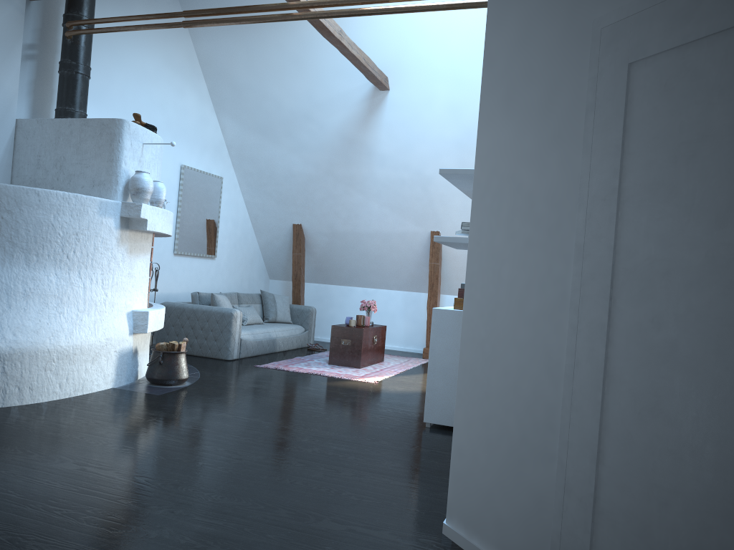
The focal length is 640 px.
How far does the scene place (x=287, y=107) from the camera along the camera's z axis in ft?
28.3

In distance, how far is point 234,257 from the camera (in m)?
9.83

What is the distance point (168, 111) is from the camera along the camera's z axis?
26.6ft

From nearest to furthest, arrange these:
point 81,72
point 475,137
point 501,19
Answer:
point 501,19, point 81,72, point 475,137

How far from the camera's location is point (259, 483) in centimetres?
329

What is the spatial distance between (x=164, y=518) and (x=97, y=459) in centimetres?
94

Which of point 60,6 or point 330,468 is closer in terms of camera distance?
point 330,468

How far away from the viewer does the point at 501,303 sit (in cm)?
259

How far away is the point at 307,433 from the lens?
14.5 feet

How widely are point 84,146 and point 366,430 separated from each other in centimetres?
347

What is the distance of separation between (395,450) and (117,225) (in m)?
3.09

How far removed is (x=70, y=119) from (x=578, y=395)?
5136 mm

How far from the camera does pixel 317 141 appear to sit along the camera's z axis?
8835mm

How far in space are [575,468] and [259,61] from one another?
24.2 ft

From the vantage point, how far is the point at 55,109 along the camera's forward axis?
6.10 m

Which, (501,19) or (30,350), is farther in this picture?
(30,350)

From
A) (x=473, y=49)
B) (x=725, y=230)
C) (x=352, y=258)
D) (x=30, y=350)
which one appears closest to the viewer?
(x=725, y=230)

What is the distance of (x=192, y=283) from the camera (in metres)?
8.87

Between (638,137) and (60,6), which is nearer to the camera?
(638,137)

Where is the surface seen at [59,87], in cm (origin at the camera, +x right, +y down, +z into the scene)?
(-294, -180, 609)

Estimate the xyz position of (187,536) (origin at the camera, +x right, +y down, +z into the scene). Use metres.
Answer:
(-0.73, 1.07, 2.58)

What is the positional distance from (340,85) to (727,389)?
7187mm

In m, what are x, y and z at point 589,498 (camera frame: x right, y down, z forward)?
(0.72, 0.73, 2.07)
